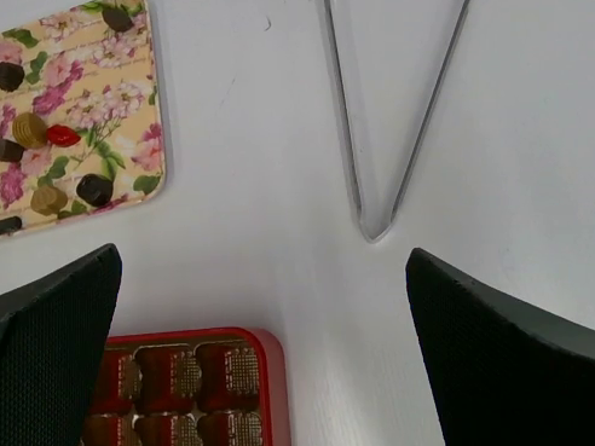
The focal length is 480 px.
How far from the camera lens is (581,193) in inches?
12.81

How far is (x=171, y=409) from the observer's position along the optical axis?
12.58 inches

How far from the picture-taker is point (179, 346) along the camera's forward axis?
0.312 m

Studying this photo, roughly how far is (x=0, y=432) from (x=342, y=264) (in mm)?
275

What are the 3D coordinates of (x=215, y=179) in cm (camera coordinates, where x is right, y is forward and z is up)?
(-6.6, 37.9, 3.5)

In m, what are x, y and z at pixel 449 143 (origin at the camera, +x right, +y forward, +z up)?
(0.110, 0.350, 0.059)

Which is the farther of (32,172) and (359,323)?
(32,172)

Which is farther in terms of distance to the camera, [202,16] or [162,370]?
[202,16]

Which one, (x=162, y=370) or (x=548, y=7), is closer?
(x=162, y=370)

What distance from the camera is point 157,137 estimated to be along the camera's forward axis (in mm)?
396

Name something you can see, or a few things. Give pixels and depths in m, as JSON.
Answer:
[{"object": "floral tray", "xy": [99, 85], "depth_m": 0.419}, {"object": "red box", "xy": [275, 399], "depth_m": 0.295}]

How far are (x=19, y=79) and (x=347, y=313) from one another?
0.378 m

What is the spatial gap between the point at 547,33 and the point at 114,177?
0.359 meters

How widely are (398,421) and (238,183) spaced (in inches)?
8.04

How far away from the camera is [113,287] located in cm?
14.1

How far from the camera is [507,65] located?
1.165 ft

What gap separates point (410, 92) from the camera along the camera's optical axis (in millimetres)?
365

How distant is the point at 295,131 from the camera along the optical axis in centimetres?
37.5
